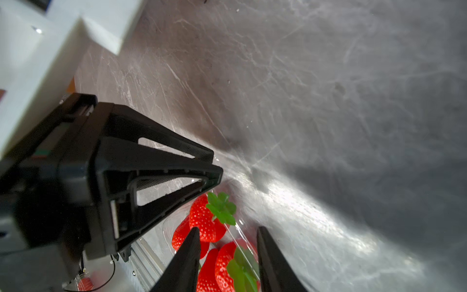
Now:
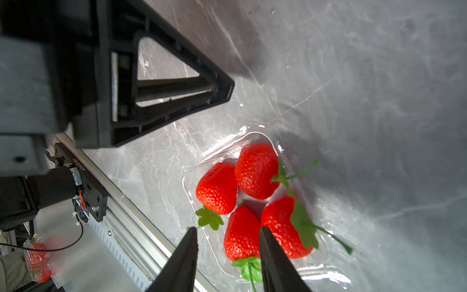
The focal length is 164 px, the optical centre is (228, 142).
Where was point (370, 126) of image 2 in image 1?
[326, 180]
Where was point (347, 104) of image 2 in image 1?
[301, 160]
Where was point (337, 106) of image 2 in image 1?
[293, 161]
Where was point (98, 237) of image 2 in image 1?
[126, 276]
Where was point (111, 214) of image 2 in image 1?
[135, 255]
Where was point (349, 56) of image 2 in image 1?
[294, 116]
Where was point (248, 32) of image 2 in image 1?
[213, 99]
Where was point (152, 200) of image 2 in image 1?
[162, 243]
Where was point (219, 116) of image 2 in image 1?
hidden
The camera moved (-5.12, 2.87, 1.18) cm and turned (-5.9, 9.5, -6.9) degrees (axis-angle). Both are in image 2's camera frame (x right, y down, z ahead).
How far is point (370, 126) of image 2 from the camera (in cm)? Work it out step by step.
In image 1: (326, 180)
Lens distortion: small
With the camera's turn undone = (326, 180) rotated by (5.9, -9.5, 6.9) degrees = (287, 169)
Parallax in x = 287 - 370 = -83 px
Pixels from centre = 287 - 228 = 59 px
Depth = (focal length * move right - pixels from centre * move ahead) / parallax = (164 * (-5.12) - 59 * 1.18) / (-83) = (-839.68 - 69.62) / (-83) = -909.3 / (-83) = 11.0 cm
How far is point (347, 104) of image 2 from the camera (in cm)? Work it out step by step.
In image 1: (301, 160)
Lens distortion: small
With the camera's turn undone = (301, 160) rotated by (5.9, -9.5, 6.9) degrees = (269, 149)
Parallax in x = 269 - 347 = -78 px
Pixels from centre = 269 - 228 = 41 px
Depth = (focal length * move right - pixels from centre * move ahead) / parallax = (164 * (-5.12) - 41 * 1.18) / (-78) = (-839.68 - 48.38) / (-78) = -888.06 / (-78) = 11.4 cm
